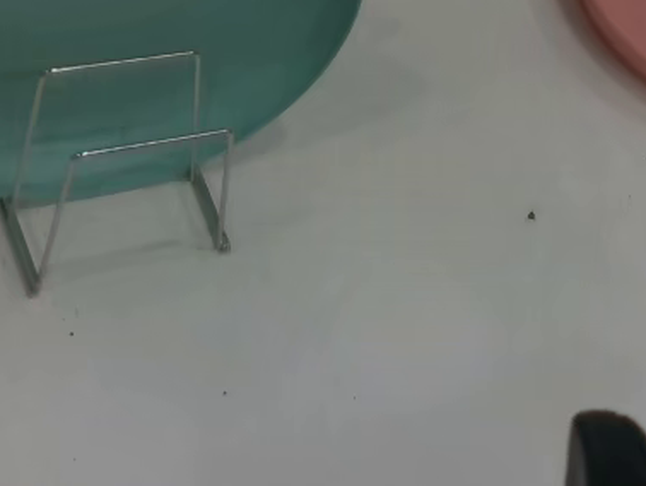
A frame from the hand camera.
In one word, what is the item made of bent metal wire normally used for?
Holding
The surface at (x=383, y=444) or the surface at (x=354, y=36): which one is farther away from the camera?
The surface at (x=354, y=36)
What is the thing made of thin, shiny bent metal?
It is a small wire rack or stand.
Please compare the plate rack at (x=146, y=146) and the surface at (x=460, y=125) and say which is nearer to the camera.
The plate rack at (x=146, y=146)
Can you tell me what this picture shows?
A small metal wire stand sits on a pale surface beside a teal rounded object, with part of a pinkish-red item and a dark gripper tip at the edges.
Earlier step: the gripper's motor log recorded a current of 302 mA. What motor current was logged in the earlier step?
302 mA
